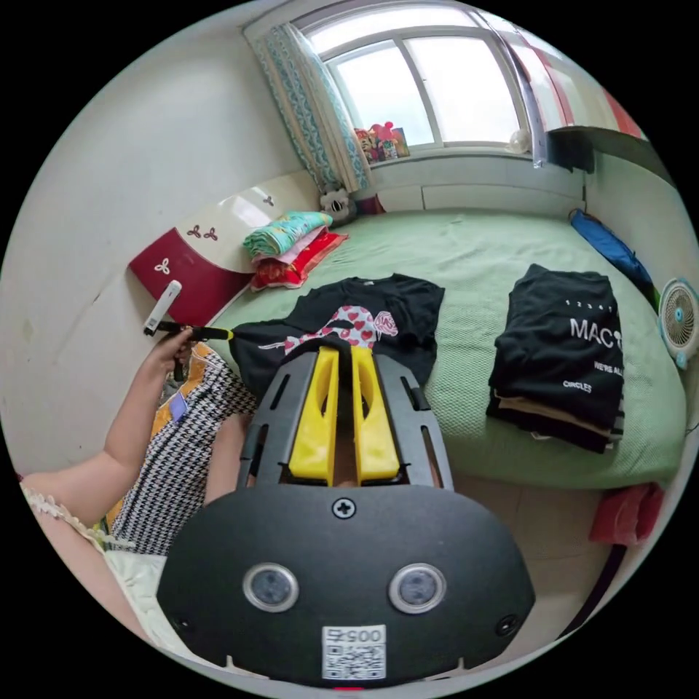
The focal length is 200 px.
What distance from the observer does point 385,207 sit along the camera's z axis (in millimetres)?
1616

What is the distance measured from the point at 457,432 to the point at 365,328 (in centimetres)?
40.3

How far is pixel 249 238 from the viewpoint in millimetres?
1104

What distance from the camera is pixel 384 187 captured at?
1483 millimetres

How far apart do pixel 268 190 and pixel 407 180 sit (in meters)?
1.180

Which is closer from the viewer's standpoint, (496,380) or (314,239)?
(496,380)

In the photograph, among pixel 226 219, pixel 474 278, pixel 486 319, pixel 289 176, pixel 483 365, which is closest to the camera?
pixel 483 365

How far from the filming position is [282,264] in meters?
1.123

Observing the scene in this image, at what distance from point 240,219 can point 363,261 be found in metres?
0.973

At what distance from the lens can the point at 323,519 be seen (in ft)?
0.139

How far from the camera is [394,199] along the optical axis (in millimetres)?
1524

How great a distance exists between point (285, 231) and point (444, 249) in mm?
924

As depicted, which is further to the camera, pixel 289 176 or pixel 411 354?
pixel 289 176

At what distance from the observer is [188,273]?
92.3cm

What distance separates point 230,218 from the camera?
107.2 centimetres

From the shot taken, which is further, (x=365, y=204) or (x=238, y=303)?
(x=365, y=204)

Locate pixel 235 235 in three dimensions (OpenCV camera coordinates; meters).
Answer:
(-0.801, -0.807, 1.118)

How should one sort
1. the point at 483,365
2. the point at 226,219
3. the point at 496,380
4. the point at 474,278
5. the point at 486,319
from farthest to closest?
the point at 226,219, the point at 474,278, the point at 486,319, the point at 483,365, the point at 496,380

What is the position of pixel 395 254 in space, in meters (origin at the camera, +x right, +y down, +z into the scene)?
(0.217, -0.515, 0.968)

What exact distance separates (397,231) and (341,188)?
88.6cm

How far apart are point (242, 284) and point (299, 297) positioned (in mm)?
612

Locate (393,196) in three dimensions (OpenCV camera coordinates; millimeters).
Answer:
(369, -1429, 1513)

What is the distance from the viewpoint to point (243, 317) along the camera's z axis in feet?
3.429
